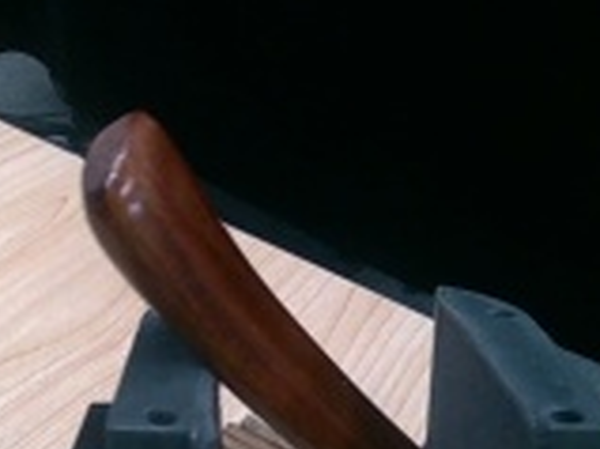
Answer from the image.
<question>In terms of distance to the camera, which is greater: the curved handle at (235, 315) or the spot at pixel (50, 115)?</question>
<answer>The spot at pixel (50, 115)</answer>
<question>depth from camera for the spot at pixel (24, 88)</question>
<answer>157.2 cm</answer>
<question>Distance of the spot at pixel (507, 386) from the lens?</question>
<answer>8.2 cm</answer>
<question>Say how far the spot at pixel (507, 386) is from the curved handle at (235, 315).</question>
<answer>2.8 cm</answer>
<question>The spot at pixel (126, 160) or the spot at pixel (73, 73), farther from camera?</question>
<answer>The spot at pixel (73, 73)</answer>
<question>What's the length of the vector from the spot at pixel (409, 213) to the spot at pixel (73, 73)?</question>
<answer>69.0 cm</answer>
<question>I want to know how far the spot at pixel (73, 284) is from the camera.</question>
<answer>37.4 cm</answer>
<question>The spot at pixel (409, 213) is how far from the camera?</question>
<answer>115.8 cm</answer>
